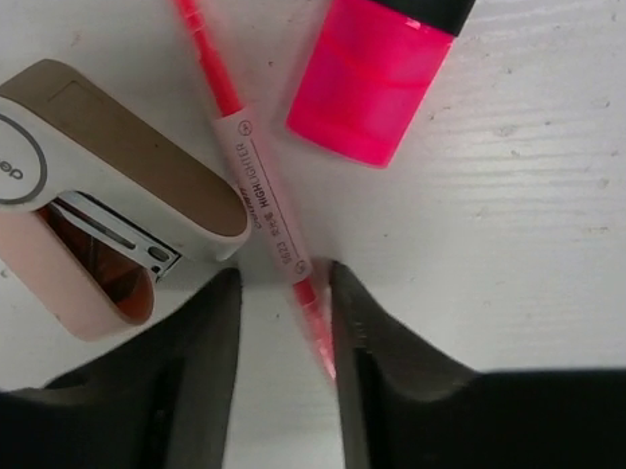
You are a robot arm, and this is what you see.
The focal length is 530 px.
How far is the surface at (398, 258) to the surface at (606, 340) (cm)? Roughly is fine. 7cm
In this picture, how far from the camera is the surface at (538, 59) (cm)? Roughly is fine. 12cm
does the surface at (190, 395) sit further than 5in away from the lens no
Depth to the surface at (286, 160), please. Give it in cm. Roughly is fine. 13cm
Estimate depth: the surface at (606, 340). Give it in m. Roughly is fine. 0.17m
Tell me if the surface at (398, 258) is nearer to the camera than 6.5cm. no
